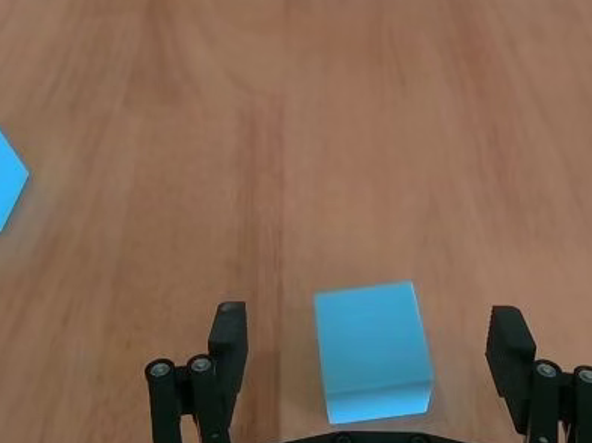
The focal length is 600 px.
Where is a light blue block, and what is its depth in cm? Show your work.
Pixel: (375, 357)
Opposite edges: (366, 288), (383, 418)
Apparent size = sqrt((383 - 366)^2 + (418 - 288)^2) = 131 px
Real size ≈ 3.7 cm
Distance from the camera = focal length * real size / apparent size = 600 * 3.7 / 131 = 16.9 cm
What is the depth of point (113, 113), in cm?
27.2
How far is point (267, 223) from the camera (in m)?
0.23
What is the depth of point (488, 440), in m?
0.18
